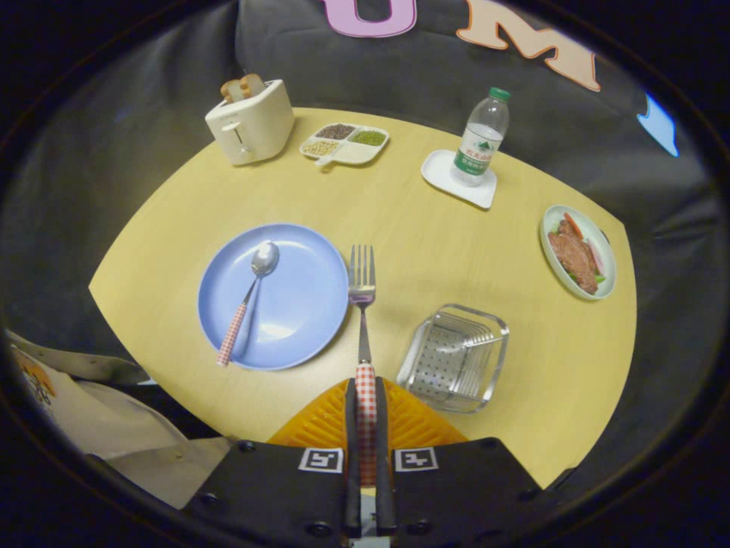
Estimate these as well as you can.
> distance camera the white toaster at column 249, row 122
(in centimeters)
32.7 centimeters.
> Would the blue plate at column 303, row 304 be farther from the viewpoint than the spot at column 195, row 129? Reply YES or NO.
NO.
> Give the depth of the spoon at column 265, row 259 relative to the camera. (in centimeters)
32.3 centimeters.
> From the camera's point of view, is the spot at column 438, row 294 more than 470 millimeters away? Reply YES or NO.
NO.
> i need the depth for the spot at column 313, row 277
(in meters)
0.315 meters.
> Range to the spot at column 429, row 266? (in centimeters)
32.6 centimeters.
